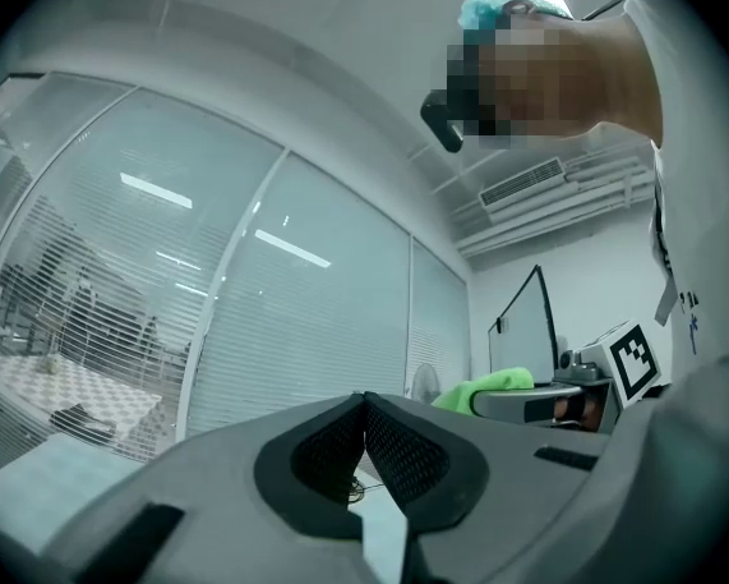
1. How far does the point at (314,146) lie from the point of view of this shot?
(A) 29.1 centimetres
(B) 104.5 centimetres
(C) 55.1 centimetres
B
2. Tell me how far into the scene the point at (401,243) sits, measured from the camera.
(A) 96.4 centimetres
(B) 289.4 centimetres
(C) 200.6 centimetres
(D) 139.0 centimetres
D
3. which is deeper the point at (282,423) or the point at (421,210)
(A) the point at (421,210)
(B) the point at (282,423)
A
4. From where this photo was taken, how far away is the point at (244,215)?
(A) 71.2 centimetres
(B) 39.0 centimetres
A
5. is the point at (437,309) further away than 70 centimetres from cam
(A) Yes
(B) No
A
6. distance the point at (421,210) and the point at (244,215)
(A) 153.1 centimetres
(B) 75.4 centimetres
A
